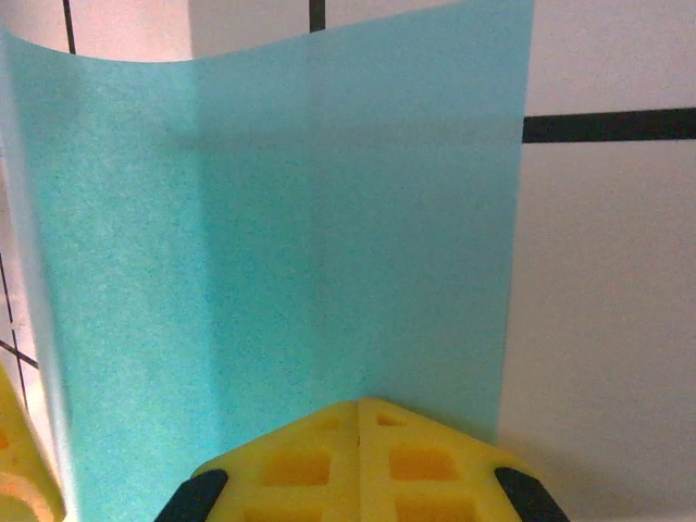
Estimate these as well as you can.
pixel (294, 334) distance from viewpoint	4 in.
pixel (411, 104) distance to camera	3 in.
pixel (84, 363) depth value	7 in.
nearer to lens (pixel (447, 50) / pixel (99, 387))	Pixel (447, 50).
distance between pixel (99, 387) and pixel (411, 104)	6 in.
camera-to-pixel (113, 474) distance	7 in.
